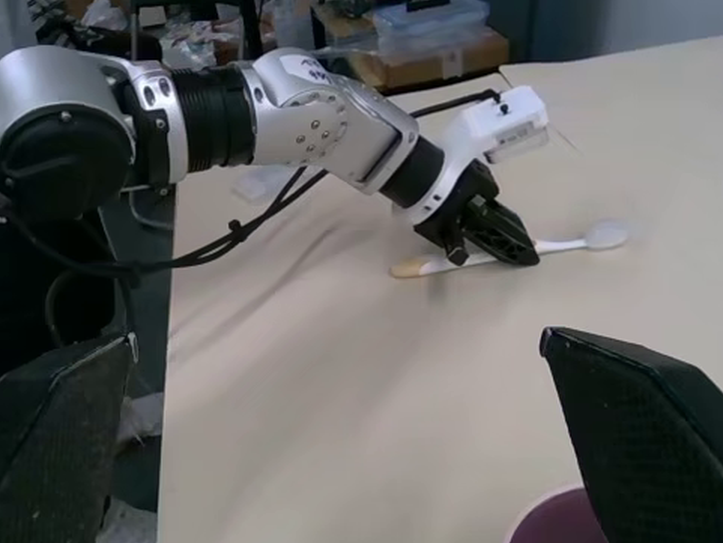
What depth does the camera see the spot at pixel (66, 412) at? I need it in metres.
~0.071 metres
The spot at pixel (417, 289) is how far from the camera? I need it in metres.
~0.444 metres
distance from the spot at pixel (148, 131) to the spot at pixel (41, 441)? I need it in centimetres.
~26.8 centimetres
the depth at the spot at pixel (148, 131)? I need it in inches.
~12.0 inches
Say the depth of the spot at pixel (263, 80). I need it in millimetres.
~344 millimetres
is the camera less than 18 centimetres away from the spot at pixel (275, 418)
nope
